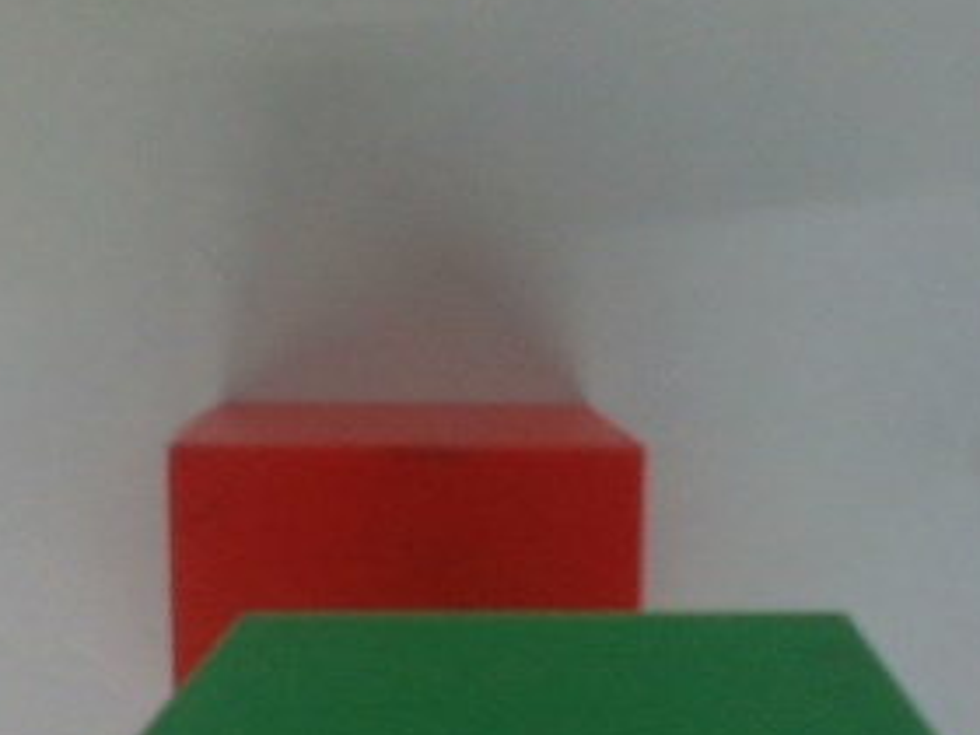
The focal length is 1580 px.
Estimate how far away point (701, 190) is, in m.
0.205
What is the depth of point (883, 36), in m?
0.203
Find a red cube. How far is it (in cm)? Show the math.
Position in the image: (348, 505)
Edge pixels: (173, 542), (642, 520)
Size in the image = sqrt((642 - 173)**2 + (542 - 520)**2) = 470 px
Physical size ~ 4.7 cm
Distance from the camera = focal length * physical size / size in the image = 1580 * 4.7 / 470 = 15.8 cm
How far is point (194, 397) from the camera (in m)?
0.208
